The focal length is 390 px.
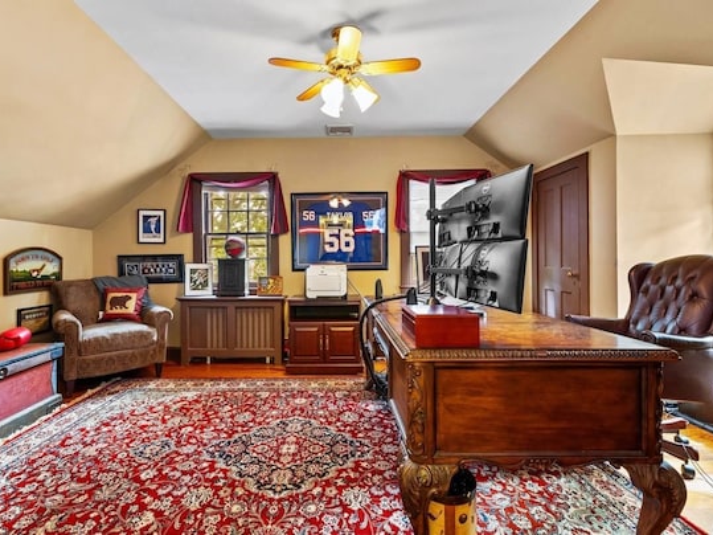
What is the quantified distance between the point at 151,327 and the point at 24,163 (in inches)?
64.4

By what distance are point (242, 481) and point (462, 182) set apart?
144 inches

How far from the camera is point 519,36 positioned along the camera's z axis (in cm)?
256

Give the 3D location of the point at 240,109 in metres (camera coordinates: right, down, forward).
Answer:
(-1.08, -1.46, 3.55)

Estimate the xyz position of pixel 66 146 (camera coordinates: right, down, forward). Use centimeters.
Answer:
(-226, -94, 293)

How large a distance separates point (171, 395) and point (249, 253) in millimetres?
1870

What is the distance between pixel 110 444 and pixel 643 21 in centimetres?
385

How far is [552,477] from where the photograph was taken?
198 centimetres

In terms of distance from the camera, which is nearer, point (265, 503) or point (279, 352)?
point (265, 503)

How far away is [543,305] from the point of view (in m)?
4.14

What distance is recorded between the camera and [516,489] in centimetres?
188

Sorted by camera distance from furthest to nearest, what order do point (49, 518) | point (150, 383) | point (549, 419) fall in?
point (150, 383), point (49, 518), point (549, 419)

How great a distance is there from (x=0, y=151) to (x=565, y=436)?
3.58m

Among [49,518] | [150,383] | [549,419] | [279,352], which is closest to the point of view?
[549,419]

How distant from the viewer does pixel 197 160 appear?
14.2ft

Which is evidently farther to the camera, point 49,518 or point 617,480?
point 617,480

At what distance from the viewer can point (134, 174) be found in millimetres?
3854

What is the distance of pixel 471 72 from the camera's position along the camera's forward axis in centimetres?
301

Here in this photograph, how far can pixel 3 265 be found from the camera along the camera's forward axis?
10.2 ft

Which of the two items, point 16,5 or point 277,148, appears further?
point 277,148

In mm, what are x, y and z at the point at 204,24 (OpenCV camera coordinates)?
(-912, -1450, 2285)

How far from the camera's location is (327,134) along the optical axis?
4.27 meters

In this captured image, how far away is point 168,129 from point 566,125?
3.52 meters
